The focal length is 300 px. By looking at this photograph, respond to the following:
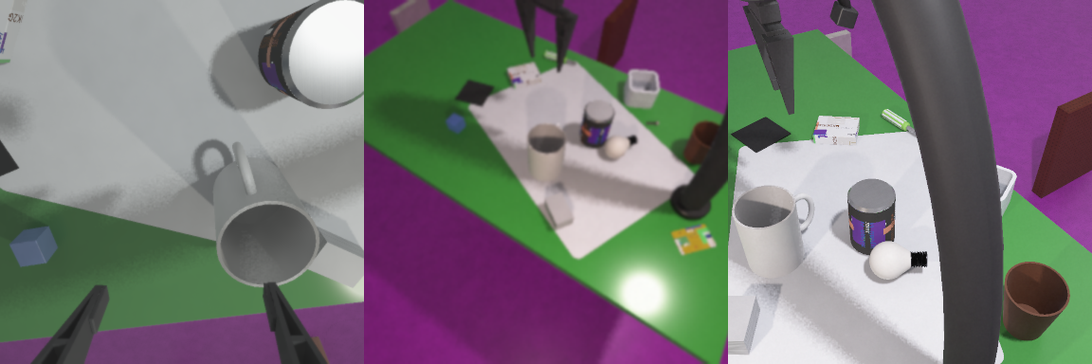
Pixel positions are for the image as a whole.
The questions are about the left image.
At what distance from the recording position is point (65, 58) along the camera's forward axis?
32.2 centimetres

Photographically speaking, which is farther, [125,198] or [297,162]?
[125,198]

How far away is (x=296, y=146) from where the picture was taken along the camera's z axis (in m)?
0.340

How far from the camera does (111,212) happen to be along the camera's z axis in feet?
1.272

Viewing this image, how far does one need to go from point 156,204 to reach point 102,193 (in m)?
0.066

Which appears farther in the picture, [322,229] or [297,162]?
[322,229]

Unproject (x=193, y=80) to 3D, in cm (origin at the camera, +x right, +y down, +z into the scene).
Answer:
(1.2, -10.6, 32.1)

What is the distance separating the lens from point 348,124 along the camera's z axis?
326 millimetres

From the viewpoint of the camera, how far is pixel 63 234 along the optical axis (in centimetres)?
40.6

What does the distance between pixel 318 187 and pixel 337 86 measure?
173mm

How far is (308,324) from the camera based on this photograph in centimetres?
159.7

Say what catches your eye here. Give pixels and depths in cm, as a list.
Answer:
- block (340,259): 35.2 cm
- mug (264,228): 35.8 cm
- cube (33,246): 37.5 cm
- can (325,52): 20.2 cm

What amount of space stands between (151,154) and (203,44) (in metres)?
0.130

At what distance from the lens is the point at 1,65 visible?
0.329m

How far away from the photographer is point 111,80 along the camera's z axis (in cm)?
32.7

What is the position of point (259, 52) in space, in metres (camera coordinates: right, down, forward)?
(0.076, -0.128, 0.297)

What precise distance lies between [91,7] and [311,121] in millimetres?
253
